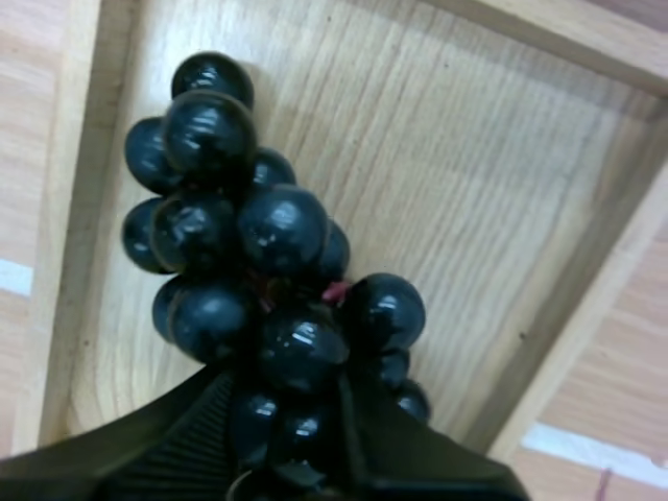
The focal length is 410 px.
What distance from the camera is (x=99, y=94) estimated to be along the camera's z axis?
10.7 centimetres

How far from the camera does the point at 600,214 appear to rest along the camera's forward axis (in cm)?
11.9

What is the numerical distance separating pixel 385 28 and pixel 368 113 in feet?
0.072

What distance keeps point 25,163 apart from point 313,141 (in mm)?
96

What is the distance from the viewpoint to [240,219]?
8.7 cm

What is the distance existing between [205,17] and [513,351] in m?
0.139

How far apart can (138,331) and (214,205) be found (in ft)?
0.255

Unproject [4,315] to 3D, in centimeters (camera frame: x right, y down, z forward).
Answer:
(-12.4, 2.3, 14.9)

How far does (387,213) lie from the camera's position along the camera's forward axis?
0.124m

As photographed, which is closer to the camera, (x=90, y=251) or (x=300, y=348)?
(x=300, y=348)

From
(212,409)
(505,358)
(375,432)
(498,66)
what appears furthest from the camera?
(505,358)

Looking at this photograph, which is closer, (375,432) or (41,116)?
(375,432)

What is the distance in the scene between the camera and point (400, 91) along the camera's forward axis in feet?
0.369

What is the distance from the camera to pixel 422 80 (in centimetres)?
11.1

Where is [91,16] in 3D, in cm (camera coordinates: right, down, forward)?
(-5.9, -5.7, 9.6)

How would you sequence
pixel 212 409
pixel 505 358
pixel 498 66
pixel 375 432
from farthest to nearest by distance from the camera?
pixel 505 358, pixel 498 66, pixel 212 409, pixel 375 432

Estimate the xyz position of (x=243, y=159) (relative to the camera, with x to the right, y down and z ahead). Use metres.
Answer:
(-0.021, -0.021, 0.090)

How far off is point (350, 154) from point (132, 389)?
11.7cm

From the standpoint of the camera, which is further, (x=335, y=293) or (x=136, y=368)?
(x=136, y=368)

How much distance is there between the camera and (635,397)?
5.92 inches

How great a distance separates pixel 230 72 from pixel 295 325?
0.207ft

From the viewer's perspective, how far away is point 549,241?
12.4 centimetres

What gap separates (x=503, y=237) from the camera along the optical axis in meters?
0.124
